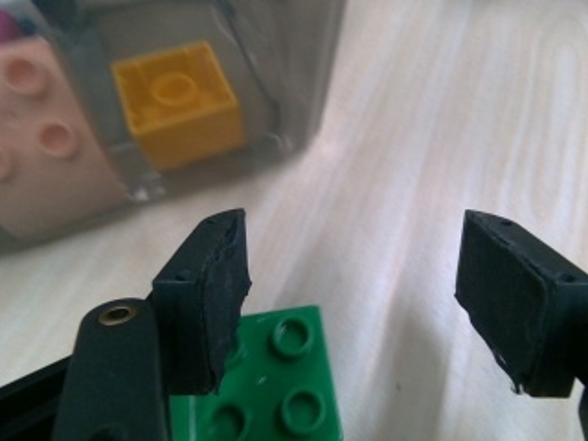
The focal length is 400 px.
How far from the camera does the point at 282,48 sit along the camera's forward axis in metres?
0.178

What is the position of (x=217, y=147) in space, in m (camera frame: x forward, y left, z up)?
(0.129, 0.024, 0.023)

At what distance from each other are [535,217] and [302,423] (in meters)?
0.104

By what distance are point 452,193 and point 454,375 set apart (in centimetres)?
6.3

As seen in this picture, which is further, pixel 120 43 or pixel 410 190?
pixel 120 43

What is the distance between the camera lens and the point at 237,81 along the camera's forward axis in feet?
0.550

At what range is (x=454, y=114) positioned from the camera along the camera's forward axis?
15.9 centimetres

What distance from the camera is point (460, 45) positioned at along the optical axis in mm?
180

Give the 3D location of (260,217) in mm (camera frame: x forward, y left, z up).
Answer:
(137, 11, 1)

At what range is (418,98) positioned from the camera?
0.163 meters

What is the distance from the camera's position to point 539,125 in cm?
15.5

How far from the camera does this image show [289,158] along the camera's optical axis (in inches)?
5.56

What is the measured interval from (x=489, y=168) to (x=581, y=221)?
1.42 inches

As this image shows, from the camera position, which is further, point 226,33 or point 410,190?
point 226,33

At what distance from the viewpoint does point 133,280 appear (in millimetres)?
126

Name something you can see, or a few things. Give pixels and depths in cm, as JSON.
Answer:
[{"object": "green brick", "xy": [285, 386], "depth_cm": 10.1}, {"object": "pale pink brick", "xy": [17, 138], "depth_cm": 10.3}, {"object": "yellow brick", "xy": [177, 101], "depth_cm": 12.5}]

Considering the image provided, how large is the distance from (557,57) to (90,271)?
0.212 m

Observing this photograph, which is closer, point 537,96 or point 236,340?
point 236,340
